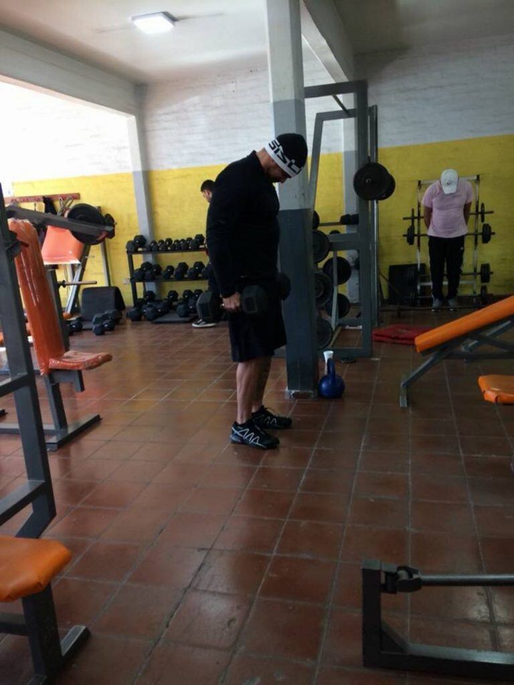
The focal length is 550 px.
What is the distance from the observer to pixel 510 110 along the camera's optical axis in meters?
5.64

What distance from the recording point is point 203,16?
4418 millimetres

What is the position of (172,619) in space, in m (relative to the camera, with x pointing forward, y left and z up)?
(1.51, 0.23, -0.76)

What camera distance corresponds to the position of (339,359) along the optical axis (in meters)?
4.00

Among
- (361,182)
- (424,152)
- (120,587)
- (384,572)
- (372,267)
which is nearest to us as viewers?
(384,572)

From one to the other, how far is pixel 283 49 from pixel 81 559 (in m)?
2.62

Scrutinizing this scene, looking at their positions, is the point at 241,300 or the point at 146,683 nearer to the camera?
the point at 146,683

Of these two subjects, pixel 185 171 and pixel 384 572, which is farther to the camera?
pixel 185 171

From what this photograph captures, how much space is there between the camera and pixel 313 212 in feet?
12.1

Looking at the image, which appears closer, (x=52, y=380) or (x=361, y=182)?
(x=52, y=380)

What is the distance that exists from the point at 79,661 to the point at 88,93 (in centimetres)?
557

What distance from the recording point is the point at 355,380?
354cm

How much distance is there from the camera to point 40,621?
1258mm

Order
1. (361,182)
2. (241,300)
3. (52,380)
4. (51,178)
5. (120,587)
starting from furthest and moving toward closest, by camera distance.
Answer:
(51,178), (361,182), (52,380), (241,300), (120,587)

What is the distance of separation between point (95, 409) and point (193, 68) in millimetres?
4306

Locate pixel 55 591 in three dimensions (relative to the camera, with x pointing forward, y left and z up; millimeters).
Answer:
(1662, 608, -754)

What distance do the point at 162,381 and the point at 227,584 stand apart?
232cm

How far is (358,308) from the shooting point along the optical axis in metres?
5.93

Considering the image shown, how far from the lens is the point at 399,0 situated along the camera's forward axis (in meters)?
4.48

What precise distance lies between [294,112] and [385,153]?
11.2 feet

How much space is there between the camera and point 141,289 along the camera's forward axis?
7062 millimetres

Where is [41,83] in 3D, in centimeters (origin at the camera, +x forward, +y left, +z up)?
(497, 194, 234)

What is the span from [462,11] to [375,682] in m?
5.27
